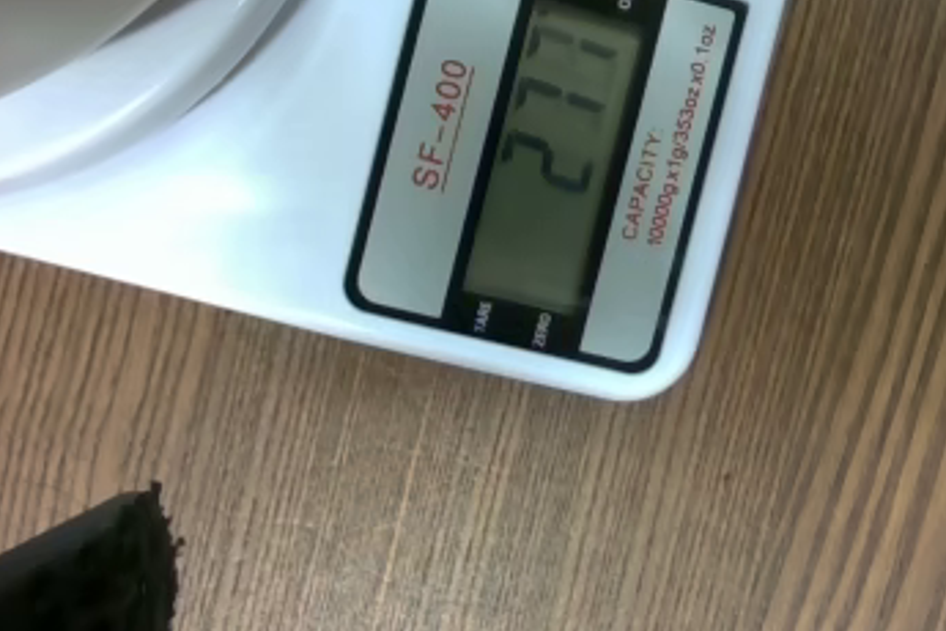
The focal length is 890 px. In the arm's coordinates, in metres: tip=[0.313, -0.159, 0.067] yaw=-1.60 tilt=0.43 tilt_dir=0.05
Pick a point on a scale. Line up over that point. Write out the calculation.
Scale: at (695, 330)
Spot straight below the gripper: (614, 414)
Error right in the image ≈ 0.015 m
Error up in the image ≈ 0.014 m
Image right, in the arm's axes = (cos(yaw), sin(yaw)) = (cos(-1.60), sin(-1.60)) = (-0.029, -1.000)
Image up, in the arm's axes = (-sin(yaw), cos(yaw)) = (1.000, -0.029)
Move = error right * image right + error up * image up = 0.015 * (-0.029, -1.000) + 0.014 * (1.000, -0.029) = (0.014, -0.015) m
Goal = tip + move = (0.313, -0.159) + (0.014, -0.015) = (0.327, -0.174) m
Length of the move = sqrt(0.014^2 + (-0.015)^2) = 0.021 m
Already lined up (within 0.02 m)? 0.021 >= 0.02, so no
